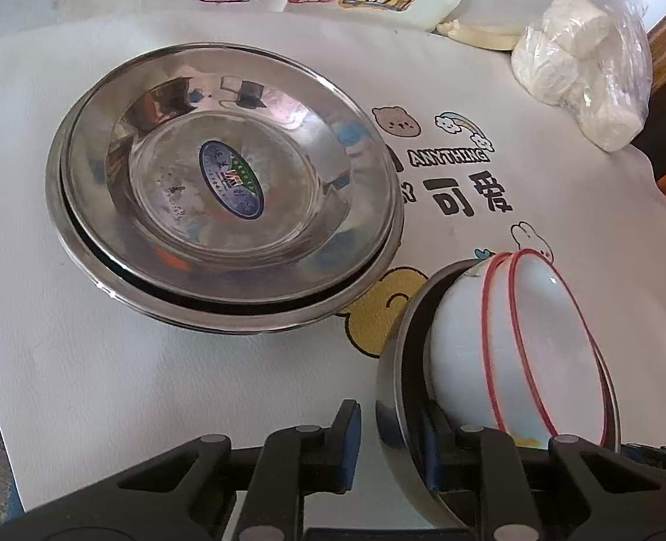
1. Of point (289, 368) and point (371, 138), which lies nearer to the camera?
That would be point (289, 368).
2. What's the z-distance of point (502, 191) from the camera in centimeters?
Its depth is about 30.9 cm.
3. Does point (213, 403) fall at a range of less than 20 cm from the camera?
Yes.
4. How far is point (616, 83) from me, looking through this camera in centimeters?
Its depth is about 39.5 cm.
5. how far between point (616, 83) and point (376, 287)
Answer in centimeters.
About 42.2 cm.
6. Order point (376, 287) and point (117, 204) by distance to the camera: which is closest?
It looks like point (117, 204) is nearer.
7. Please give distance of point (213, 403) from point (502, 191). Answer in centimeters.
Close to 25.7 cm.
